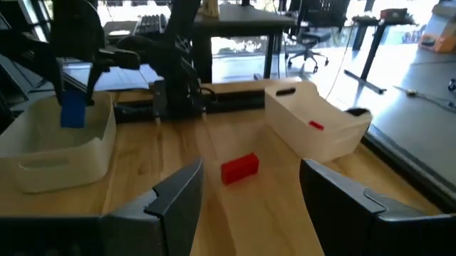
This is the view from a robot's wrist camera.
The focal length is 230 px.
Question: Could you estimate how far the tray seen at (58,153) is from the camera?
Answer: 32.1 cm

Question: I'd like the distance from the camera to the red brick seen at (239,168).
Answer: 38.2 cm

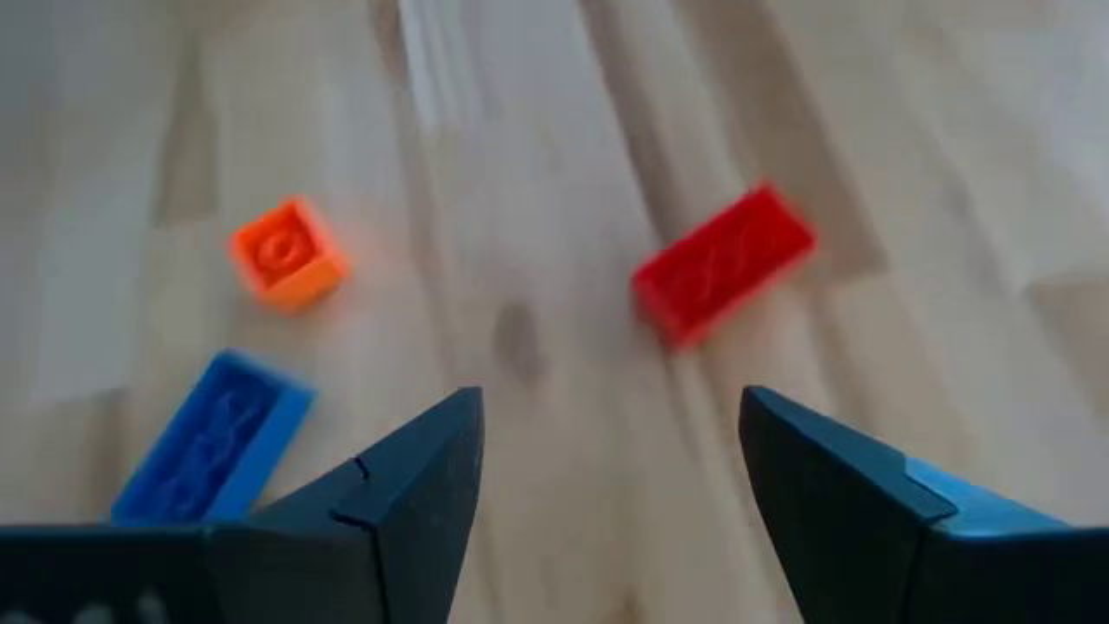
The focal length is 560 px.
Question: Could you estimate how far the small orange block seen at (285,255) is from the camera?
Answer: 21.8 cm

Question: I'd like the distance from the camera to the red block seen at (723,260).
Answer: 20.5 cm

